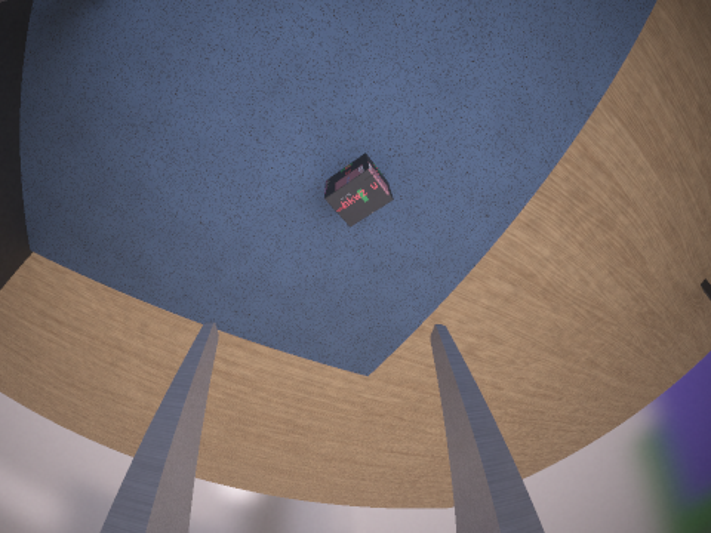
Prompt: Which way should I jog the tool to line it up with the spot at pixel <411, 228>, left or right?
Response: Right

Prompt: What distance along the pointing axis separates the jaws from the box at <357, 190>?
Response: 11.4 inches

Prompt: Estimate the distance between the fingertips and the spot at pixel <153, 175>.
Response: 17.3 inches

Prompt: side-to-side offset of the box at <357, 190> from fingertips
Response: Right by 1.5 inches

Prompt: Where's the spot at pixel <298, 233> relative to the claw, left or right?
Response: Left

